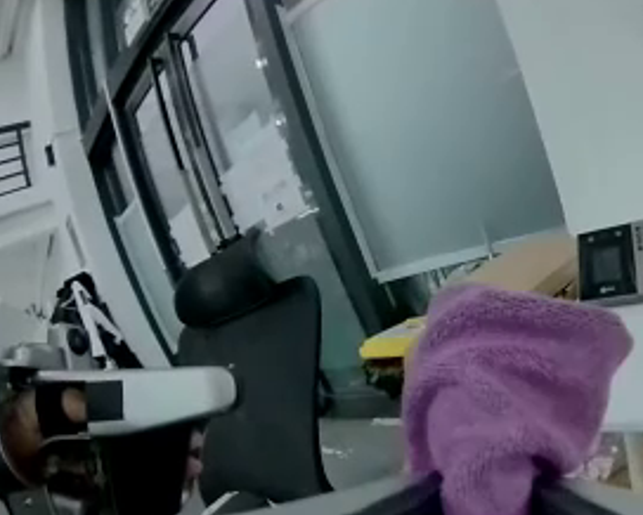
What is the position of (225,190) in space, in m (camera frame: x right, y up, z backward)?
(-0.537, 0.370, -2.126)

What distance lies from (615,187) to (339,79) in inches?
47.02

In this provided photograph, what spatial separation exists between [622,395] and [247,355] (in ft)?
2.501

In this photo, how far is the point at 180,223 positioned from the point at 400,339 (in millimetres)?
1933

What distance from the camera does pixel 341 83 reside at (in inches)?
58.24

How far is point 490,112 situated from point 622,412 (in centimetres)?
111.6

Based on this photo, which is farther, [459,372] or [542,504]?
[459,372]

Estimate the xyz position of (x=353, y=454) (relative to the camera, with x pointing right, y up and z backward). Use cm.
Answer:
(9.8, -94.5, -161.2)

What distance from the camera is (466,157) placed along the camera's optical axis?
1182mm

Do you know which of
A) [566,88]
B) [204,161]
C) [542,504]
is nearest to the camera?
[542,504]

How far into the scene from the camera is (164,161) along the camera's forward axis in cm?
245.9

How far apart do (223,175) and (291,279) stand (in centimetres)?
147.1

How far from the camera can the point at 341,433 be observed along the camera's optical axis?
1869 mm

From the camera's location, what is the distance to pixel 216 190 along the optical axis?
2134 millimetres

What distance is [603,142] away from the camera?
0.598 metres

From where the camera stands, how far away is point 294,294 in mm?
793

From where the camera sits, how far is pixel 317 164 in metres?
1.536

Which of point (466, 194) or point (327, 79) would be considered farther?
point (327, 79)

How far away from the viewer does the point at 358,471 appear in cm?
146.3

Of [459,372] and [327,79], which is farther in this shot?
[327,79]

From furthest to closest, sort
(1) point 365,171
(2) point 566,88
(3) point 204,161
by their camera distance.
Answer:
(3) point 204,161 > (1) point 365,171 > (2) point 566,88

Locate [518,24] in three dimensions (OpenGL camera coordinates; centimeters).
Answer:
(39.0, 55.1, -66.3)

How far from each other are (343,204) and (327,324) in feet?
2.118
